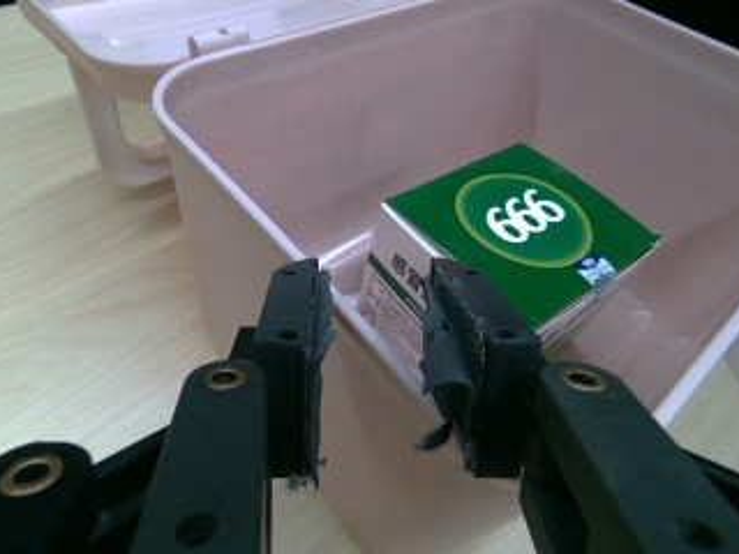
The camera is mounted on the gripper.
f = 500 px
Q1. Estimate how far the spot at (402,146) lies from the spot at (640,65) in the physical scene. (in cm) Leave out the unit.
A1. 11.4

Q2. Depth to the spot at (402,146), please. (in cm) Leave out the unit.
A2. 26.0

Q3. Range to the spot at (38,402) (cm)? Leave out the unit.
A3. 20.3

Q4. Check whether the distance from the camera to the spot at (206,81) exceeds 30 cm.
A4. No

